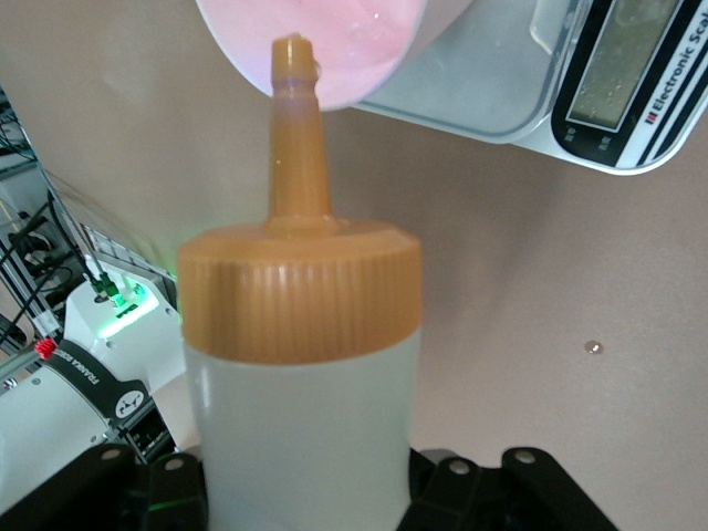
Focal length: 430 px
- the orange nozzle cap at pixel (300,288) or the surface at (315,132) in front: the orange nozzle cap at pixel (300,288)
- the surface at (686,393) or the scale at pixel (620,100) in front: the scale at pixel (620,100)
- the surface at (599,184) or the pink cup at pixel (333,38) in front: the pink cup at pixel (333,38)
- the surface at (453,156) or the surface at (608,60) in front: the surface at (608,60)
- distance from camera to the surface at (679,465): 28.6 centimetres
